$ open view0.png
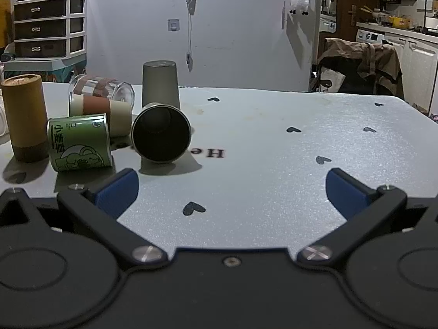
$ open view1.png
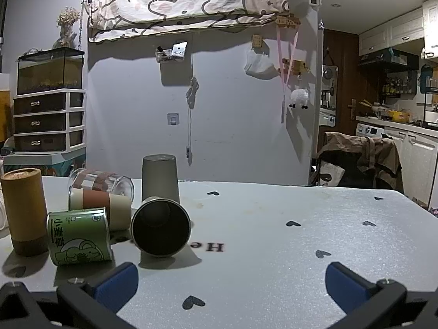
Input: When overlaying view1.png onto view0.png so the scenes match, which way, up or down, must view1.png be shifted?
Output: Up.
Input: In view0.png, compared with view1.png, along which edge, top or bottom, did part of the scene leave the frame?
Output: Top.
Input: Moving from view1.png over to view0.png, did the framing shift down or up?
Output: Down.
